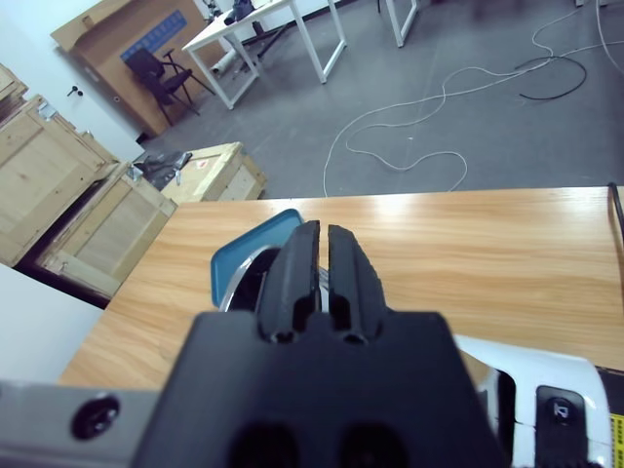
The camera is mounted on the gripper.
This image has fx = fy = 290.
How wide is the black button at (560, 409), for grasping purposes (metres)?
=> 0.013 metres
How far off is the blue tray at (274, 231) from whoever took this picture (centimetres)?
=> 63.8 centimetres
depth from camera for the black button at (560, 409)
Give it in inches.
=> 5.3 inches
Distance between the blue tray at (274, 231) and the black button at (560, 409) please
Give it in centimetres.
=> 55.9 centimetres
